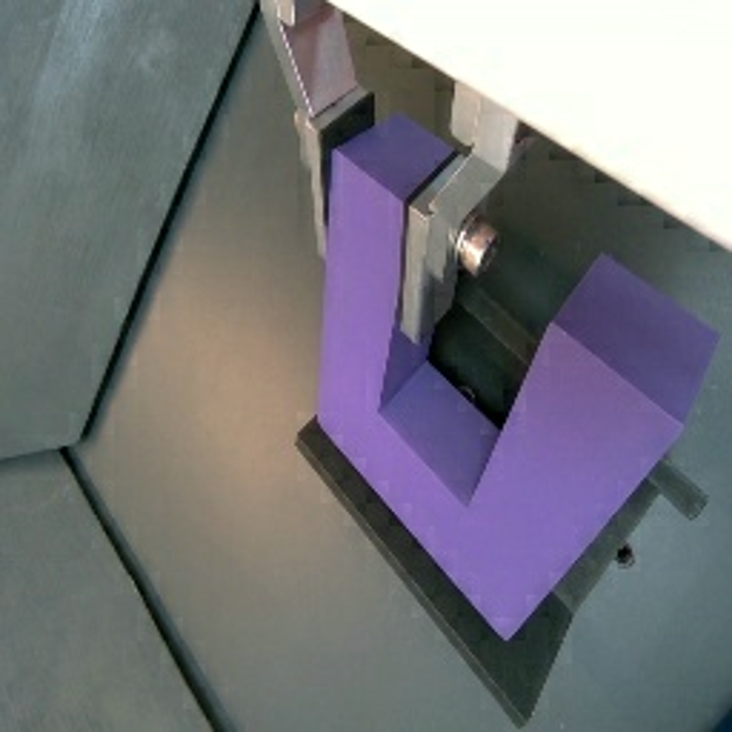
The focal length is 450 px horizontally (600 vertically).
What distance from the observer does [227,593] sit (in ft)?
0.844

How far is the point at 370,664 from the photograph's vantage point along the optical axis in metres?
0.220

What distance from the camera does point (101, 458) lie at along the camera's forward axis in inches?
11.99

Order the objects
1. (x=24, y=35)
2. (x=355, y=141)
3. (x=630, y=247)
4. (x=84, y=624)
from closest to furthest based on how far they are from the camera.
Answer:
(x=355, y=141)
(x=630, y=247)
(x=24, y=35)
(x=84, y=624)

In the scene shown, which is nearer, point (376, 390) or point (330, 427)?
point (376, 390)

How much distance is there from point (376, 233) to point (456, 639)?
11.7 cm

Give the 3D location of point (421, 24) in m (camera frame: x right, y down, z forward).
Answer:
(0.011, -0.046, 0.079)

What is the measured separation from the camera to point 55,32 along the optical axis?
233 mm

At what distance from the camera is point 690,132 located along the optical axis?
58 millimetres

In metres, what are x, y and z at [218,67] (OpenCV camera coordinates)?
(-0.080, -0.128, 0.253)

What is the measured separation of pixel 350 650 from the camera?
22.4 cm

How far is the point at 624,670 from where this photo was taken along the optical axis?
17.5 cm

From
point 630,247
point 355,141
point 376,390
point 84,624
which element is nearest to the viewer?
point 355,141

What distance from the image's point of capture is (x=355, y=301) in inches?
5.77

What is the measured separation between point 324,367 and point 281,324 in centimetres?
7.8

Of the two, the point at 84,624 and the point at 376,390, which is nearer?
the point at 376,390

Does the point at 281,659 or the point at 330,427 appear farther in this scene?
the point at 281,659

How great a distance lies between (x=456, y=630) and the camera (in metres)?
0.166

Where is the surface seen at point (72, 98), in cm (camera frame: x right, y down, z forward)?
(-15.7, -11.0, 24.3)

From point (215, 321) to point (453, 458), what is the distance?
16.8 cm

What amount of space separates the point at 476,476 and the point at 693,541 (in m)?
0.091

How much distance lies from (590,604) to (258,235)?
210 millimetres

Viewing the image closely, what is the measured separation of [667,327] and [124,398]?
299 mm
